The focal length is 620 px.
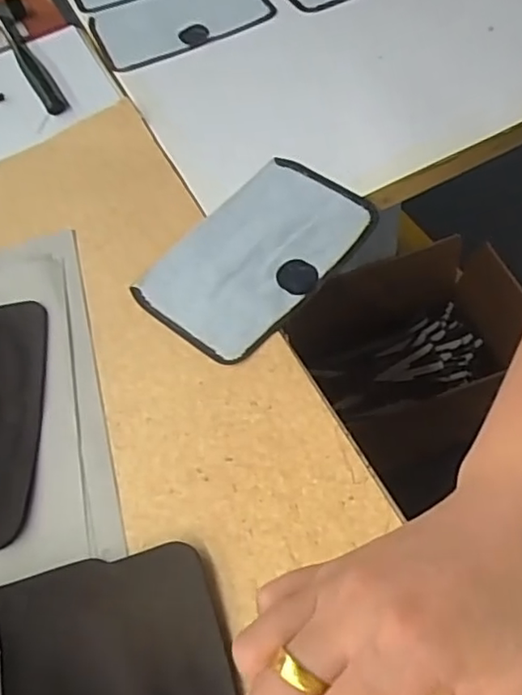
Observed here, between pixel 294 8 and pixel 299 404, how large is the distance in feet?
1.748

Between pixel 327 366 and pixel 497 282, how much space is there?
1.119 feet

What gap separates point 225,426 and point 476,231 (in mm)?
759

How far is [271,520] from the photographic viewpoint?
1.518 ft

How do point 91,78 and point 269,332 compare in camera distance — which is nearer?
point 269,332

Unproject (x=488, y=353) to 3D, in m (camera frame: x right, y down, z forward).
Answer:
(0.412, 0.012, 1.112)

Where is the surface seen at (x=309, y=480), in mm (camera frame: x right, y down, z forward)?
(37, 101, 473)

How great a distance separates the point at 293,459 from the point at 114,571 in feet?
0.502

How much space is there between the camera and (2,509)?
0.490 m

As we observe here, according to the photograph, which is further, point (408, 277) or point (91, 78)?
point (408, 277)

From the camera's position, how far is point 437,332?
1.165 metres

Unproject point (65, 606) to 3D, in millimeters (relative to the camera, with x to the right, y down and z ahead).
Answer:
(-132, 175, 425)

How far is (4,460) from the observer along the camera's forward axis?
510 mm

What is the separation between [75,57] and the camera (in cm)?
75.6

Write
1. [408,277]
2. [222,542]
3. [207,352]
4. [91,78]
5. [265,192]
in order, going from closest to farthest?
[222,542]
[207,352]
[265,192]
[91,78]
[408,277]

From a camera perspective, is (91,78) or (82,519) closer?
(82,519)

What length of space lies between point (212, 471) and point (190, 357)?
0.338 ft

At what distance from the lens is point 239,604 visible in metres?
0.438

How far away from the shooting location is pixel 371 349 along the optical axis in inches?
46.53

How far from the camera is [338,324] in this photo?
114.9 centimetres

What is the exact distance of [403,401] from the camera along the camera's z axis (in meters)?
1.086

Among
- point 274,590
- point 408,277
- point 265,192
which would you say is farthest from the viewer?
point 408,277

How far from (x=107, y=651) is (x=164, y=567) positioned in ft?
0.203
